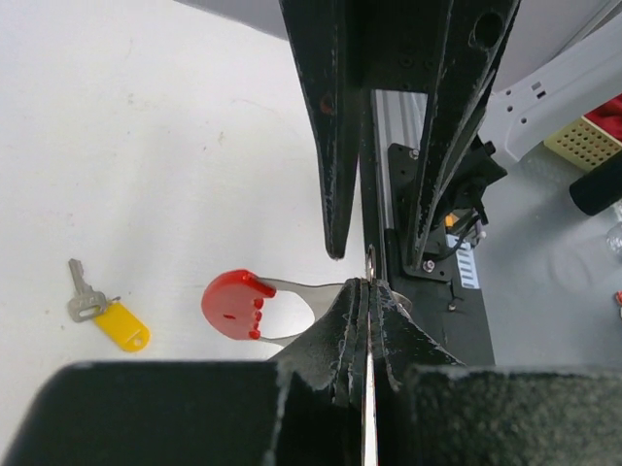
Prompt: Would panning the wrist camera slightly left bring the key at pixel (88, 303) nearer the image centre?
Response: yes

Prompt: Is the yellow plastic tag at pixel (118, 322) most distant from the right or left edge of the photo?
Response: right

